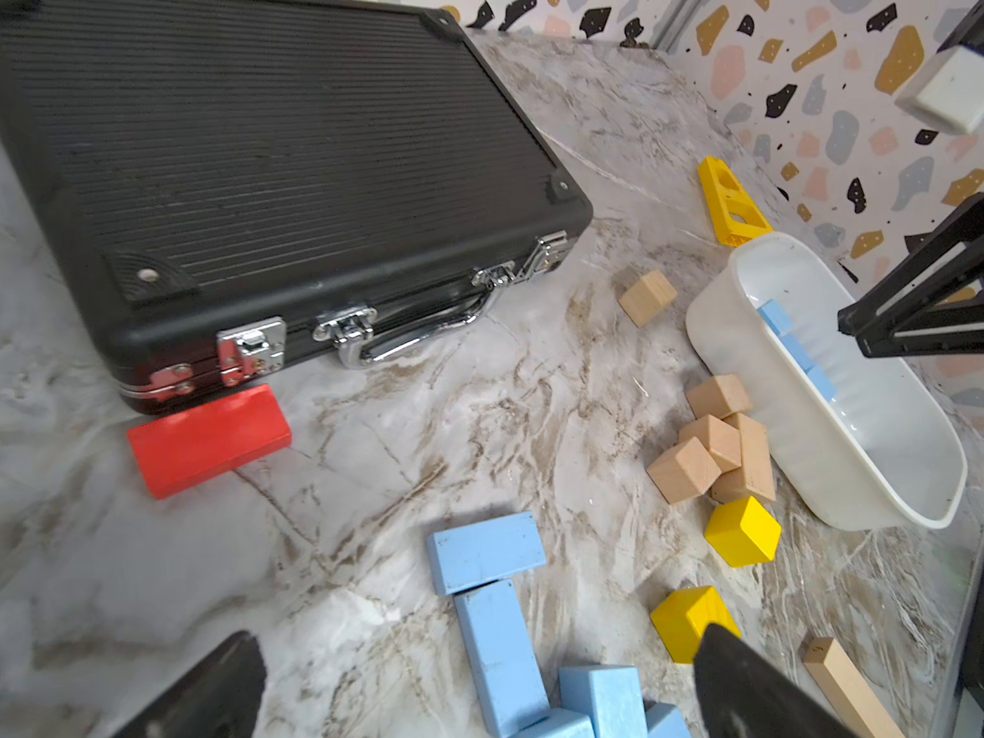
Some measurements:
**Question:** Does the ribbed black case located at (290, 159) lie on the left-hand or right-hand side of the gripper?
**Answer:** left

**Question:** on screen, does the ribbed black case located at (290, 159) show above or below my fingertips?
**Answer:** above

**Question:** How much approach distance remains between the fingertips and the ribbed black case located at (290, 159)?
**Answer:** ~0.185 meters

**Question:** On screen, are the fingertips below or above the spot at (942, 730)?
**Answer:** above

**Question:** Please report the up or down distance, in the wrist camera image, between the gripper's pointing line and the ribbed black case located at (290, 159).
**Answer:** up by 0.091 meters

